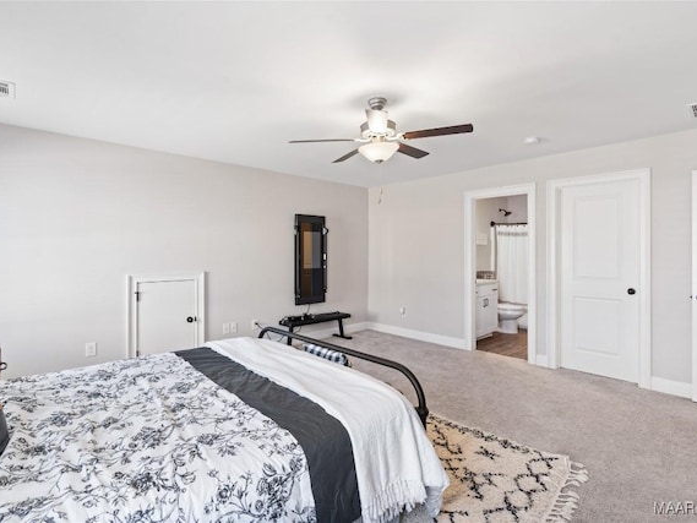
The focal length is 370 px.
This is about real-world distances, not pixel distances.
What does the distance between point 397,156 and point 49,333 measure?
12.9ft

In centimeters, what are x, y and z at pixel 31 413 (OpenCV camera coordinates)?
(-139, 66, 158)

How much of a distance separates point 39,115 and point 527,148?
4521mm

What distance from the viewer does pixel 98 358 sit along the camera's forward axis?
361cm

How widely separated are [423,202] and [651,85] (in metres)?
3.17

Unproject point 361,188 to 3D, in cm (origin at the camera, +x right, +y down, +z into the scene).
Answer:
(22, -123, 615)

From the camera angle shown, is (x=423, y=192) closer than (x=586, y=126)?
No

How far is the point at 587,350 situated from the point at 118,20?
4907 millimetres

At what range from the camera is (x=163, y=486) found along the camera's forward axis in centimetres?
112

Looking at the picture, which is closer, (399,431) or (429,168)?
(399,431)

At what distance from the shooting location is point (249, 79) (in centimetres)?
236

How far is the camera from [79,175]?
3.48m

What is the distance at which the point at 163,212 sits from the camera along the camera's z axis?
4010 mm

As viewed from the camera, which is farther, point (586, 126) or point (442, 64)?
point (586, 126)

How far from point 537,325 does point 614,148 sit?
79.7 inches

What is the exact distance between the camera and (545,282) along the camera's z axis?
4.28 metres

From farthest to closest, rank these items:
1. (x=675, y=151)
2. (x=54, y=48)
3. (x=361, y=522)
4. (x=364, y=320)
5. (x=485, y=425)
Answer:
(x=364, y=320) > (x=675, y=151) > (x=485, y=425) > (x=54, y=48) > (x=361, y=522)

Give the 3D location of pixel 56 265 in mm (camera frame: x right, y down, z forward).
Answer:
(-2717, 34, 3364)

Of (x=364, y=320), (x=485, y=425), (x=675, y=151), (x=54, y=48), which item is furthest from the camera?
(x=364, y=320)

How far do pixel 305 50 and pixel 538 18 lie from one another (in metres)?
1.18

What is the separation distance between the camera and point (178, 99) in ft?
8.76

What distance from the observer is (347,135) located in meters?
3.47

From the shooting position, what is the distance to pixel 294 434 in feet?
4.67
